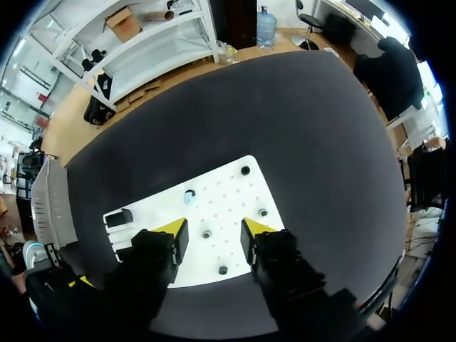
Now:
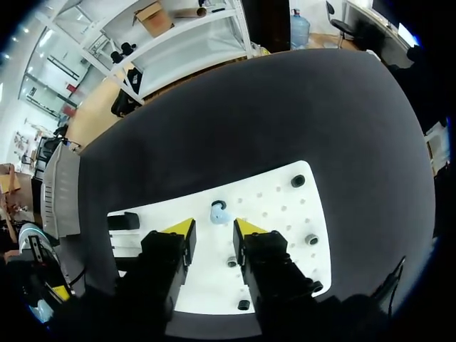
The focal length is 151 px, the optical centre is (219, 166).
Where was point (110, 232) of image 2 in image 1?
[107, 231]
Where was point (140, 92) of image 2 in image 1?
[111, 97]
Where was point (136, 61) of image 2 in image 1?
[106, 67]
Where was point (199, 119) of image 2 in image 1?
[169, 129]
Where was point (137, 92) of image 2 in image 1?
[108, 98]
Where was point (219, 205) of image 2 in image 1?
[190, 193]
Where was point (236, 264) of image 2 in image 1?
[209, 236]
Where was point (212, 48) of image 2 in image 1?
[179, 48]
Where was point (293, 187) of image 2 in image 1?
[242, 175]
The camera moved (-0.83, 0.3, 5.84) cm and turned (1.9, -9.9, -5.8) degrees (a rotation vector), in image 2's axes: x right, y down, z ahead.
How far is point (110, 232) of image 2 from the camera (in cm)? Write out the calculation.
Match in image 1: (107, 231)
Lens distortion: too large to triangulate
Estimated depth ≈ 18.4 cm
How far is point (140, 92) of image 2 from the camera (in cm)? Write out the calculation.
Match in image 1: (111, 97)
Lens distortion: too large to triangulate
Estimated depth ≈ 121.2 cm
